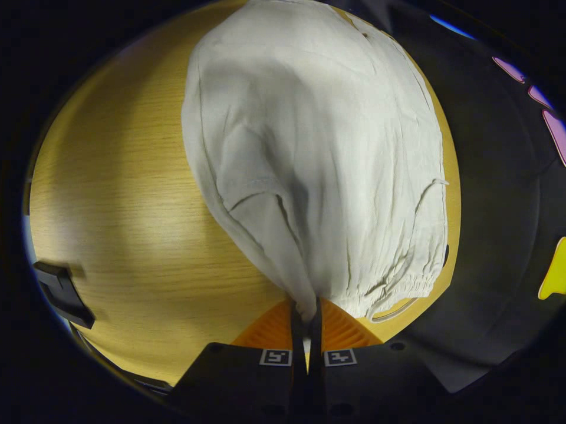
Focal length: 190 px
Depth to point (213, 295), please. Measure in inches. Somewhere near 4.6 in.
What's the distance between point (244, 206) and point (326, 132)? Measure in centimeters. Straight line: 9.7 cm.
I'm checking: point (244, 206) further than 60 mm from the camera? yes
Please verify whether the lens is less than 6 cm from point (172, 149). no
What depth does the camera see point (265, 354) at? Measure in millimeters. Looks like 54 mm.
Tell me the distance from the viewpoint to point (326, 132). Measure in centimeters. The camera is 14.3 cm from point (326, 132).
